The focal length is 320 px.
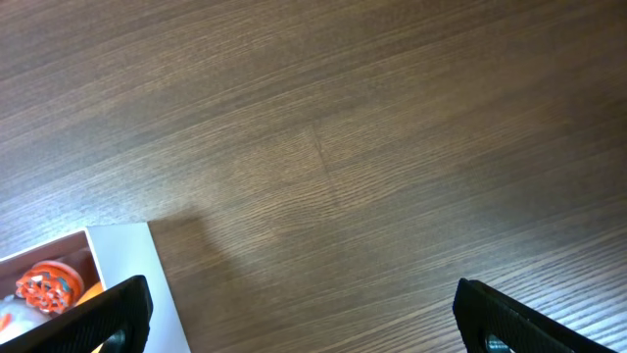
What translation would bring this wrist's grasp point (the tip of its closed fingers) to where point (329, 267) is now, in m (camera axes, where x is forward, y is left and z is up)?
(0.238, -0.020, -0.061)

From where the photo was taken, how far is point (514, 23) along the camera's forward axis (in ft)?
1.169

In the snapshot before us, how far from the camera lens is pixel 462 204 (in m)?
0.335

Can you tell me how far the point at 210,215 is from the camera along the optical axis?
343 mm

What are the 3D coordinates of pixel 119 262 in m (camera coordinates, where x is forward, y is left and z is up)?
(0.273, 0.166, -0.075)

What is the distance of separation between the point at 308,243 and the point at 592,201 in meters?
0.302

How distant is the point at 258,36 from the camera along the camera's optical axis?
36.5 centimetres

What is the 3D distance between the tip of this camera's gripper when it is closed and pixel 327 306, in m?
0.254

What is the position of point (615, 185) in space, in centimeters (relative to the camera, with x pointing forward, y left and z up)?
(33.1, -32.1, -1.1)

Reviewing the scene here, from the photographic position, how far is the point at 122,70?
36.6 centimetres

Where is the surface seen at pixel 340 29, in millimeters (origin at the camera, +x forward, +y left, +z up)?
(362, -34, 166)

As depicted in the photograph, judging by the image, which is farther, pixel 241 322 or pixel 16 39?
pixel 16 39

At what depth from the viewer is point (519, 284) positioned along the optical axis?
323 millimetres

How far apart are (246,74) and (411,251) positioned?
10.45 inches

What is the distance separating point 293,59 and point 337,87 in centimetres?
6.0

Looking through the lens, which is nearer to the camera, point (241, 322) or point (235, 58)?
point (241, 322)

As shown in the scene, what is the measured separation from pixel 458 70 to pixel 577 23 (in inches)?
5.69

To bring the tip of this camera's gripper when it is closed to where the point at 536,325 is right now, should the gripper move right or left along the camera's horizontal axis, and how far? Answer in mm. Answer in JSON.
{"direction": "right", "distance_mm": 47}

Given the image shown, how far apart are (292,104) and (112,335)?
0.994ft

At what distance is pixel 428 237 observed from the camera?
1.090 feet

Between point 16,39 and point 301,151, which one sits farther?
point 16,39

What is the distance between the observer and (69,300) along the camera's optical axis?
308 millimetres

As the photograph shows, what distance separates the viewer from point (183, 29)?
36.9 cm

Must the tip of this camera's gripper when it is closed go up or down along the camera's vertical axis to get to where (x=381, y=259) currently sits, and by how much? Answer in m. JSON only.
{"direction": "down", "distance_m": 0.053}

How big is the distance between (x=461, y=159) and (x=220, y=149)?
0.262 metres
